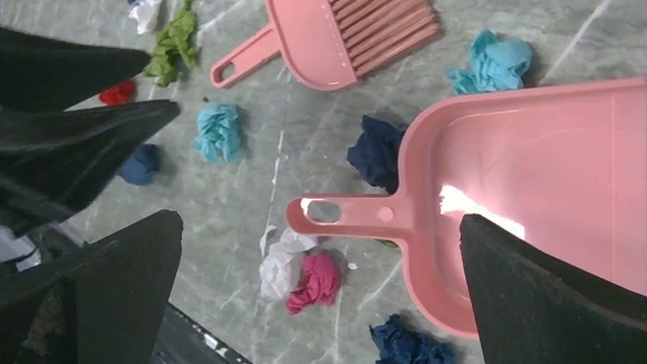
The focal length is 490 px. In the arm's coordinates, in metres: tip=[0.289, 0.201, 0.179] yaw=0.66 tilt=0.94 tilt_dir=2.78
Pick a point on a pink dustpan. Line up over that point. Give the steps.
Pink dustpan: at (537, 185)
Going straight down, the gripper lands at: (496, 166)
Offset right in the picture ~ 0.023 m
Offset up in the picture ~ -0.009 m
Picture right, in the arm's axes = (cos(yaw), sin(yaw)) = (cos(0.66), sin(0.66)) = (0.790, 0.613)
Picture up, in the arm's axes = (-sin(yaw), cos(yaw)) = (-0.613, 0.790)
Move = offset right * picture right + offset up * picture up = 0.023 * (0.790, 0.613) + (-0.009) * (-0.613, 0.790) = (0.024, 0.007) m
Goal = tip + move = (0.289, 0.201) + (0.024, 0.007) = (0.313, 0.208) m
Distance to move = sqrt(0.024**2 + 0.007**2) = 0.025 m
Lined up to begin with (within 0.02 m)? 0.025 >= 0.02, so no
